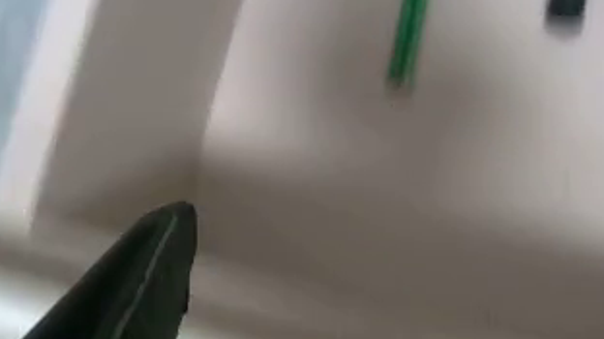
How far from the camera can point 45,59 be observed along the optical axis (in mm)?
263

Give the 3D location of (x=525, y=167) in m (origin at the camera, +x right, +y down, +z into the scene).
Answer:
(0.136, -0.001, 0.372)

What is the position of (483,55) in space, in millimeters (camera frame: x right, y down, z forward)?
(113, -71, 389)

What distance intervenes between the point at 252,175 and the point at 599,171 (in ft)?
0.694

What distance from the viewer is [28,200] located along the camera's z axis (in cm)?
25.6

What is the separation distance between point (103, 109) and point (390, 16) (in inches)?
7.57

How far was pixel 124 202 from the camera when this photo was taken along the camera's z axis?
319mm

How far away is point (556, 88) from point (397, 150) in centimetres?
10.5

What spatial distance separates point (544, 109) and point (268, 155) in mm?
173

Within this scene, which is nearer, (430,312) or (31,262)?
(31,262)

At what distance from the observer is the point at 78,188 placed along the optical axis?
0.281 metres

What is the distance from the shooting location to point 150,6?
0.305 meters

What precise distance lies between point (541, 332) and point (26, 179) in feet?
0.915

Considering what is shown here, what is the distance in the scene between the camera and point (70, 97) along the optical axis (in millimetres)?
265

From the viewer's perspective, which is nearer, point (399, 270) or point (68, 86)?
point (68, 86)

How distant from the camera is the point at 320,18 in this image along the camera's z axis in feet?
1.332

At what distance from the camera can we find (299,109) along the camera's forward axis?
0.400 metres

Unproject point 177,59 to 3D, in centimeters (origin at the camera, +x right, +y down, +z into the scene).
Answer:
(-6.2, -5.5, 34.4)

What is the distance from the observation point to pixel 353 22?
404 mm

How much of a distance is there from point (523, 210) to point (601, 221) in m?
0.047
